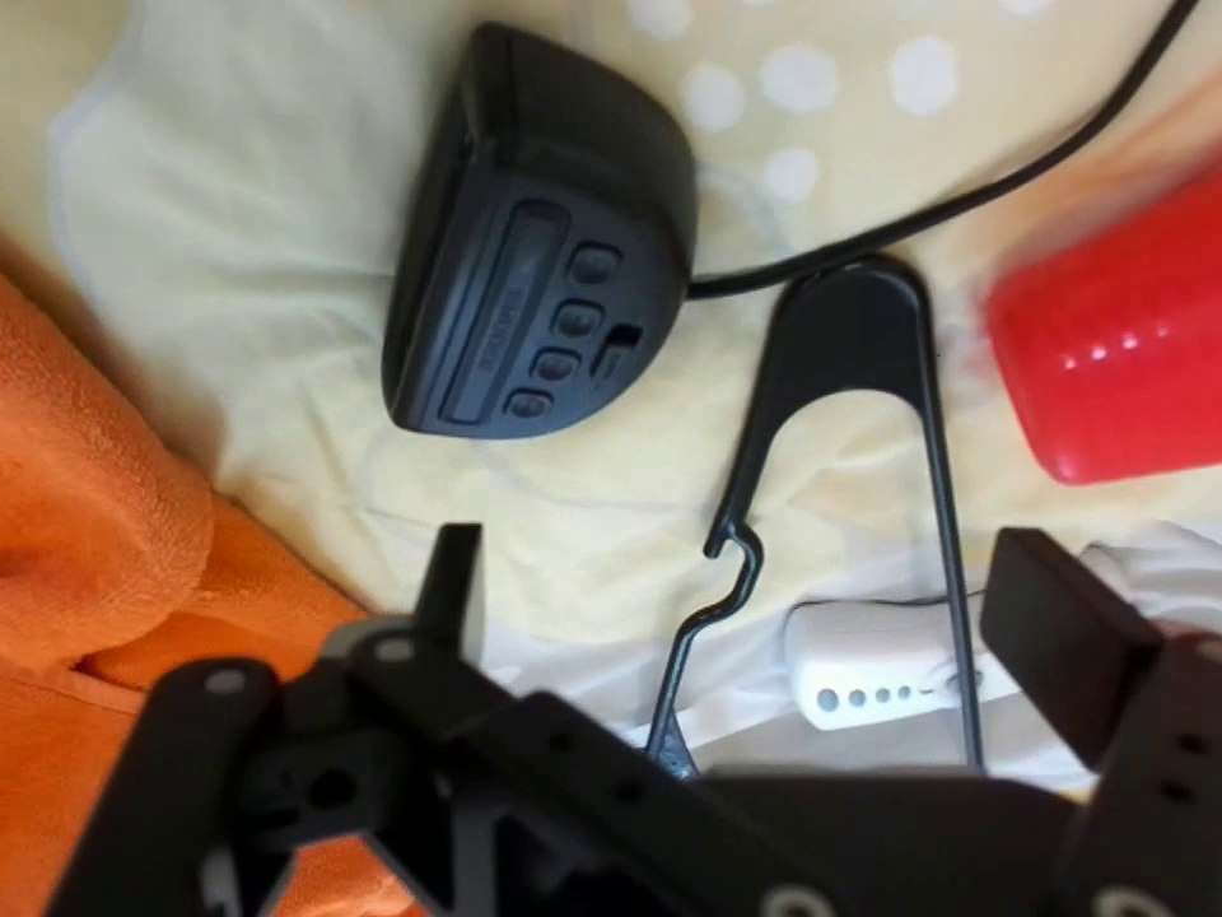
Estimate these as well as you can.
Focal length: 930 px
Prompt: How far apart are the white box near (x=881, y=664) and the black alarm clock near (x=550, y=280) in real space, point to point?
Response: Around 22.9 centimetres.

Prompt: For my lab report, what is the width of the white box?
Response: Around 6.1 centimetres.

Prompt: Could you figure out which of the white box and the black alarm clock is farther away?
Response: The white box.

